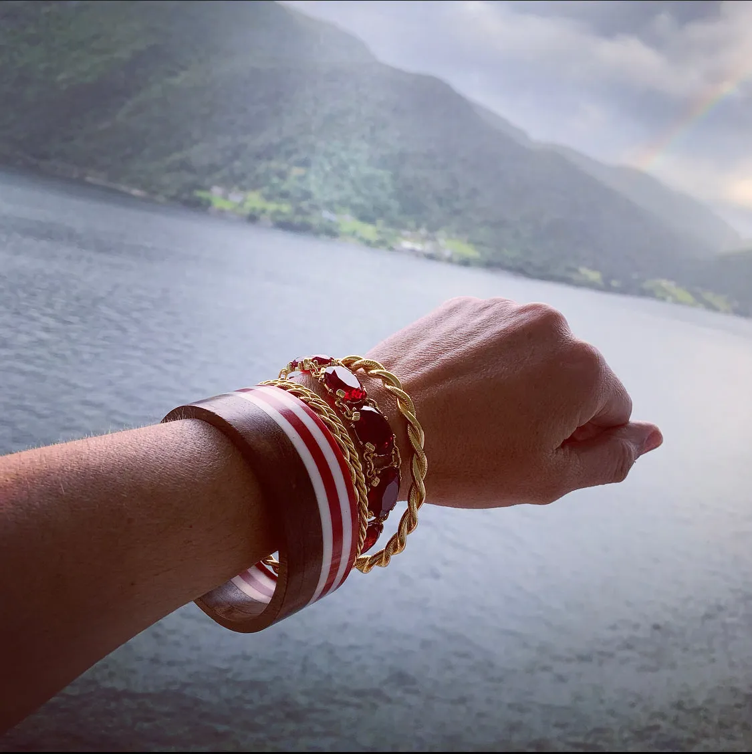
Q1. Checking: how far is the red glass stone at <385, 492> from my camera right now? Answer in a sentence.
A1. It's 383 mm away.

Q2. Checking: how far is the spot at pixel <591, 596> from my camera right now? Answer in a sentence.
A2. It's 543 mm away.

Q3. Checking: how far is the red gemstone bracelet at <364, 433> from my camera right now? Answer in a sentence.
A3. It's 382 mm away.

Q4. Checking: how far is the spot at pixel <386, 388> from my camera right now? Answer in a sentence.
A4. It's 408 mm away.

Q5. Checking: how far is the red and white striped bangle at <293, 501> from my camera right now? Answer in a sentence.
A5. It's 345 mm away.

Q6. Checking: how far is the spot at pixel <245, 327> from my camera right now? Answer in a sentence.
A6. It's 555 mm away.

Q7. Measure the straight-line distance from the red glass stone at <385, 492> to the red gemstone bracelet at <364, 433>. Answer in a sentence.
A7. I get 21 mm.

Q8. the spot at pixel <15, 519> further from lens than the gold rope chain bracelet at <354, 458>
True or false?
A8. False

